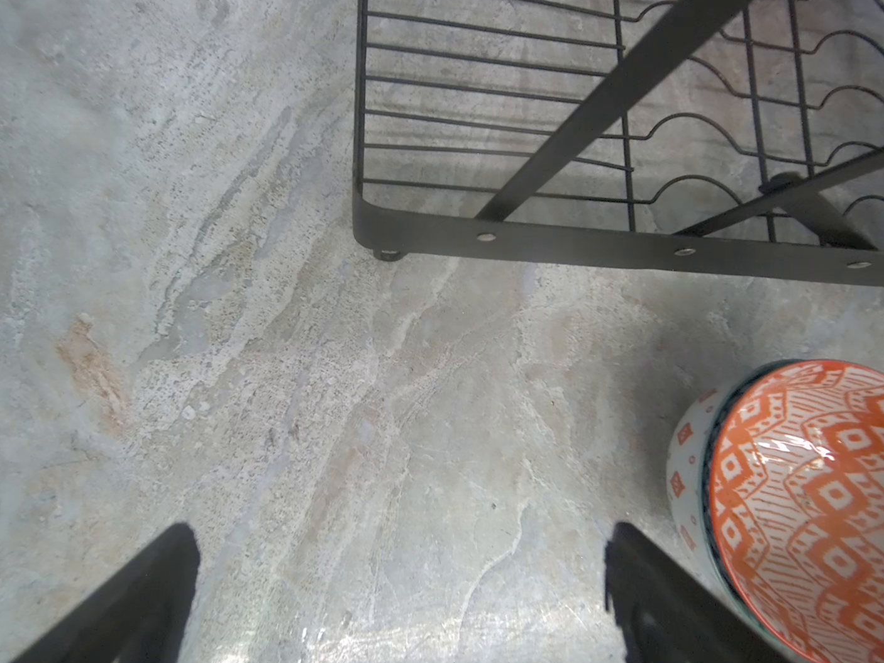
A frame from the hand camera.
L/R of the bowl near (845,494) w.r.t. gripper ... right
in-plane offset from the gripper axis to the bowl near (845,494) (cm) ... 22.3 right / 8.8 down
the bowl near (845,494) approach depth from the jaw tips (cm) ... 8.5
